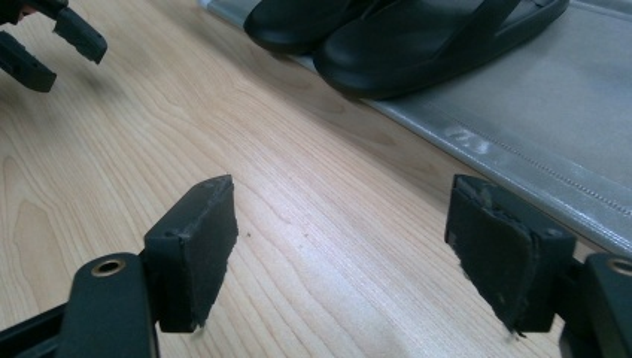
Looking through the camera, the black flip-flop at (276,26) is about 27.2 centimeters away.
